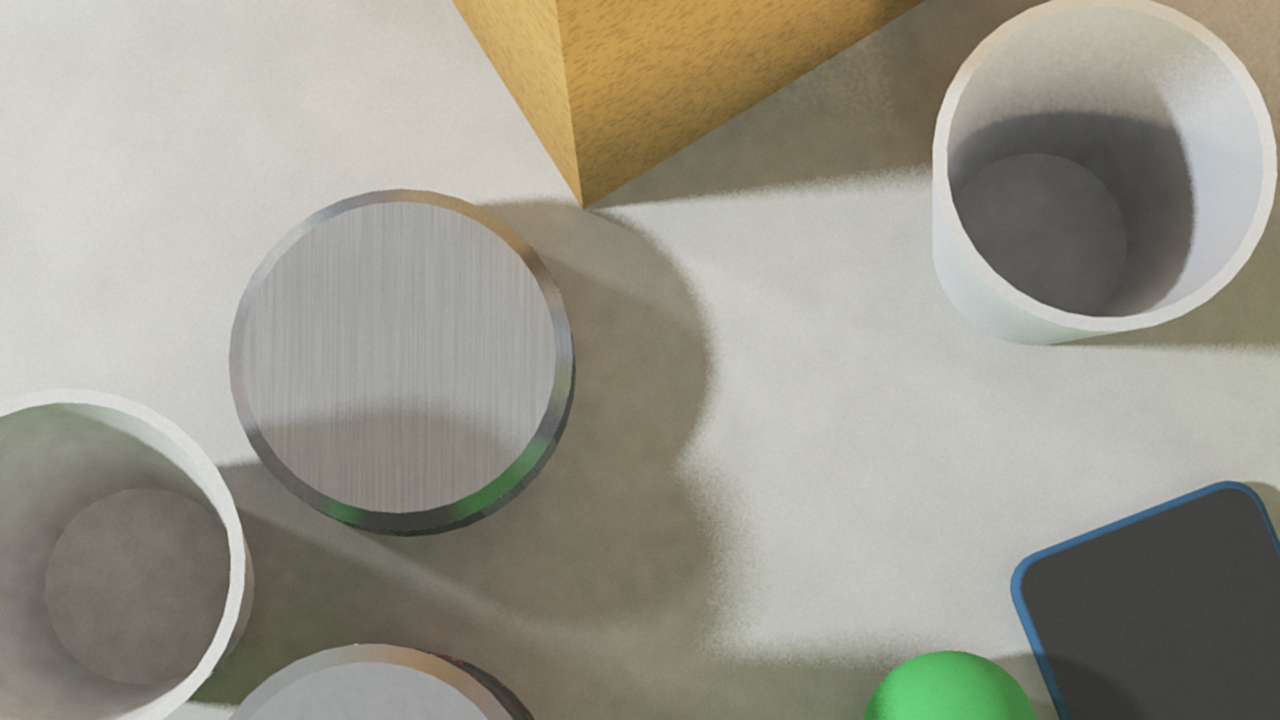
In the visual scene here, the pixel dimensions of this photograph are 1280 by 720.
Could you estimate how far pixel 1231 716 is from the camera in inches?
26.84

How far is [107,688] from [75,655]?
2.0 cm

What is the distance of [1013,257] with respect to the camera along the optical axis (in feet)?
2.30

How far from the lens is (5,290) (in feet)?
2.31

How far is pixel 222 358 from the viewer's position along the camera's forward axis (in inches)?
27.63

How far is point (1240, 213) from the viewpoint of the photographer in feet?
1.99

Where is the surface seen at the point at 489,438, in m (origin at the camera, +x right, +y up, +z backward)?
(-0.037, -0.019, -0.664)

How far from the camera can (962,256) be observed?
1.955 ft

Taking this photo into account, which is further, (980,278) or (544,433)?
(544,433)

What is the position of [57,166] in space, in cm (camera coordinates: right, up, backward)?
(-15.2, 5.0, -70.8)

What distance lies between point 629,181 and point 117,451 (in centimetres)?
15.1

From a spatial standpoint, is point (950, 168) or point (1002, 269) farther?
point (1002, 269)

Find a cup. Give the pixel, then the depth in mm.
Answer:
(111, 560), 692 mm

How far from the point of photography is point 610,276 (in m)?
0.70

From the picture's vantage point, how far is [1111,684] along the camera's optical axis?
683 mm

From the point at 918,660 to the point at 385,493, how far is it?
0.14 m

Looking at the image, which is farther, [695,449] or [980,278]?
[695,449]

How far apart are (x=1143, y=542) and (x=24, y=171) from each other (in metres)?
0.30
